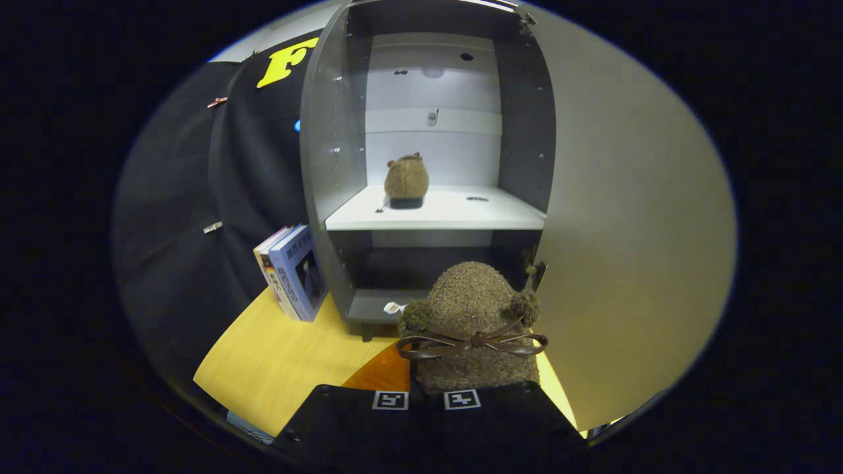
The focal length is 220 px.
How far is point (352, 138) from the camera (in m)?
0.362
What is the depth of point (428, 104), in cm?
41.7
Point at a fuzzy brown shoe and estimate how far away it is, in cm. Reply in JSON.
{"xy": [470, 329], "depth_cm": 11.2}
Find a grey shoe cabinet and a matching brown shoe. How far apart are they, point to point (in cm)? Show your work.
Grey shoe cabinet: pixel (329, 165), depth: about 28.9 cm
Matching brown shoe: pixel (406, 181), depth: about 31.2 cm
Gap across the image: about 12.3 cm
Depth gap = 31.2 - 28.9 = 2.3 cm
Distance = sqrt(gap across the image^2 + depth gap^2) = sqrt(12.3^2 + 2.3^2) = 12.5 cm
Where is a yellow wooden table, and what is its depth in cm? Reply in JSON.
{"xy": [276, 362], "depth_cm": 33.1}
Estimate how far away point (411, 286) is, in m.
0.441
